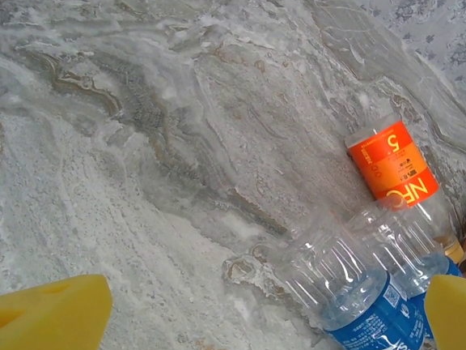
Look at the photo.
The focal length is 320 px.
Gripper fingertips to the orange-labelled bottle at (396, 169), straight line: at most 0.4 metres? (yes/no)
yes

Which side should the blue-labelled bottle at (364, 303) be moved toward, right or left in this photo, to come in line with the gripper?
left

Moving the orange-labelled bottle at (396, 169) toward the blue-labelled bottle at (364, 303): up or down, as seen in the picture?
down

